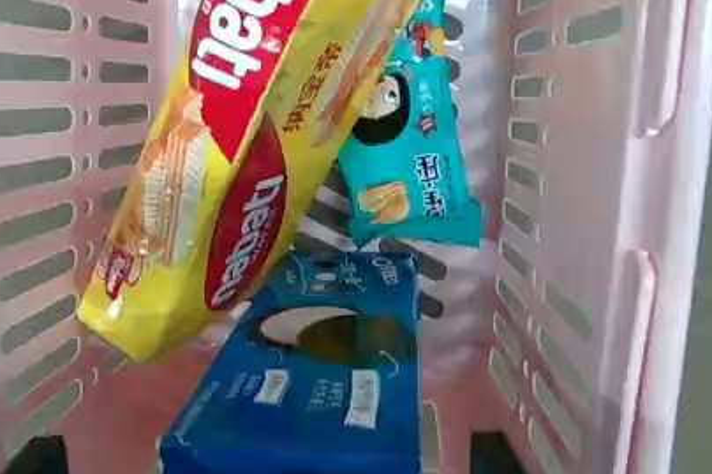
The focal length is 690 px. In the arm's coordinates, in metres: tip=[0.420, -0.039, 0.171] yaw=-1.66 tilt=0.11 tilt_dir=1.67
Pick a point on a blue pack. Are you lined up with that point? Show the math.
Blue pack: at (293, 473)
Spot straight below the gripper: (275, 437)
Error right in the image: about 0.005 m
Error up in the image: about -0.004 m
Image right, in the arm's axes = (cos(yaw), sin(yaw)) = (cos(-1.66), sin(-1.66)) = (-0.089, -0.996)
Image up, in the arm's axes = (-sin(yaw), cos(yaw)) = (0.996, -0.089)
Move = error right * image right + error up * image up = 0.005 * (-0.089, -0.996) + (-0.004) * (0.996, -0.089) = (-0.004, -0.005) m
Target = tip + move = (0.420, -0.039) + (-0.004, -0.005) = (0.416, -0.044) m
Length of the move = sqrt((-0.004)^2 + (-0.005)^2) = 0.006 m
Lined up (within 0.02 m)? 0.006 < 0.02, so yes
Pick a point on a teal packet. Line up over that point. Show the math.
Teal packet: at (402, 152)
Spot straight below the gripper: (275, 437)
Error right in the image: about 0.030 m
Error up in the image: about 0.056 m
Image right, in the arm's axes = (cos(yaw), sin(yaw)) = (cos(-1.66), sin(-1.66)) = (-0.089, -0.996)
Image up, in the arm's axes = (-sin(yaw), cos(yaw)) = (0.996, -0.089)
Move = error right * image right + error up * image up = 0.030 * (-0.089, -0.996) + 0.056 * (0.996, -0.089) = (0.053, -0.035) m
Target = tip + move = (0.420, -0.039) + (0.053, -0.035) = (0.473, -0.074) m
Length of the move = sqrt(0.053^2 + (-0.035)^2) = 0.064 m
Lined up before the move (within 0.02 m)? 0.064 >= 0.02, so no
